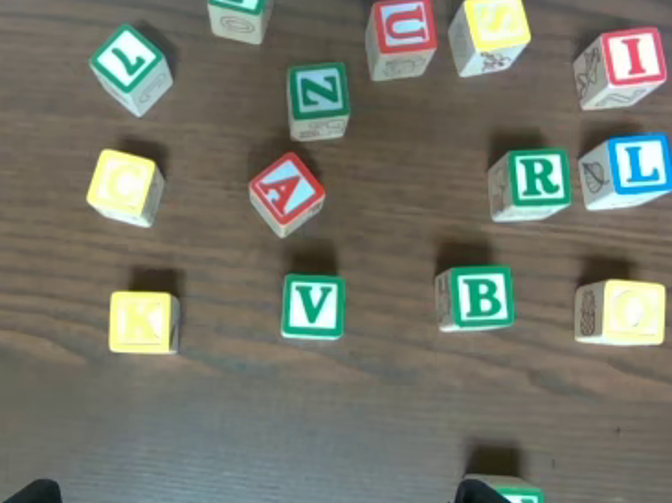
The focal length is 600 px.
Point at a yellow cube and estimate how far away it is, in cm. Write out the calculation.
Pixel: (145, 312)
Edges: (111, 323), (177, 323)
Apparent size = 177 − 111 = 66 px
True size ≈ 3.3 cm
Distance = focal length × true size / apparent size = 600 × 3.3 / 66 = 30.0 cm
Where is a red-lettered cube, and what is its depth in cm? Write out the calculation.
Pixel: (289, 195)
Edges: (261, 214), (312, 175)
Apparent size = √((312 − 261)² + (214 − 175)²) = 64 px
True size ≈ 3.3 cm
Distance = focal length × true size / apparent size = 600 × 3.3 / 64 = 30.9 cm
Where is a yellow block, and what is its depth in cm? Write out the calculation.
Pixel: (496, 19)
Edges: (470, 27), (526, 15)
Apparent size = √((526 − 470)² + (27 − 15)²) = 57 px
True size ≈ 2.9 cm
Distance = focal length × true size / apparent size = 600 × 2.9 / 57 = 30.5 cm
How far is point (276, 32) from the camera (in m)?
0.344
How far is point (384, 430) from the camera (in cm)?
31.9
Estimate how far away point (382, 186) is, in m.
0.332
